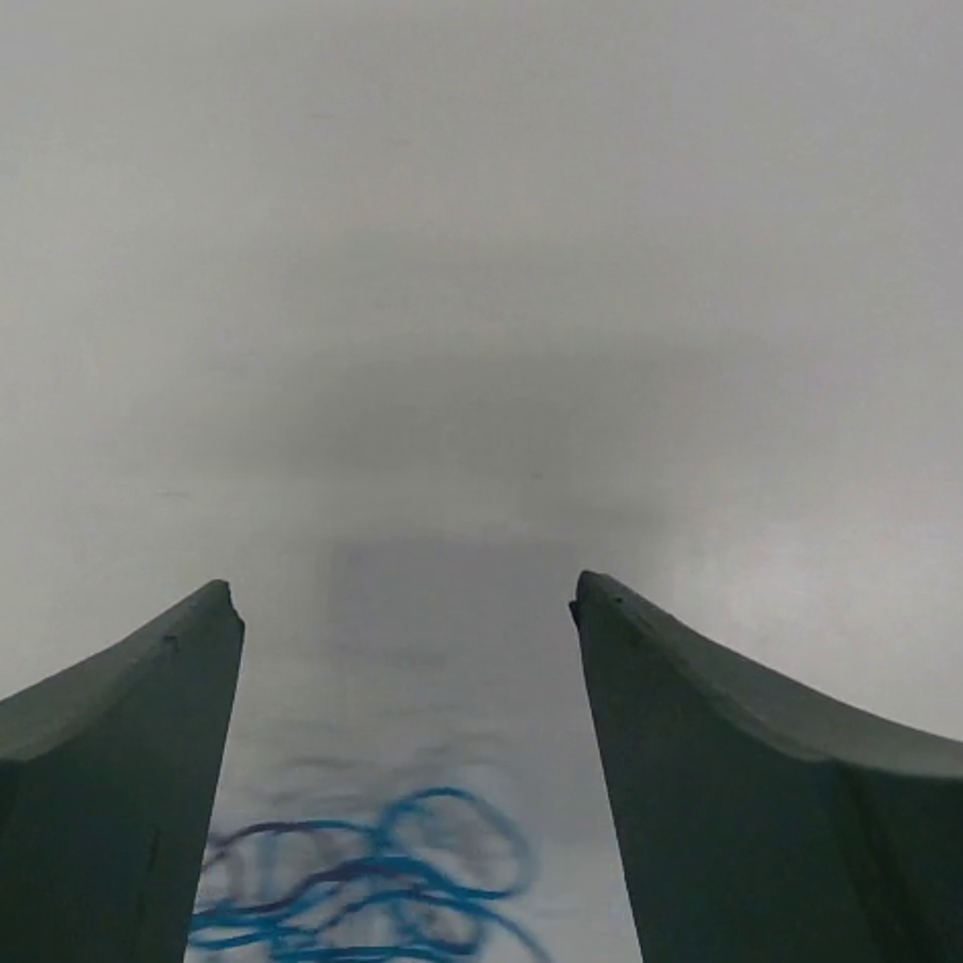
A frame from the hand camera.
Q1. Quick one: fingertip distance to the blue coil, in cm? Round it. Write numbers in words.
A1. ten centimetres

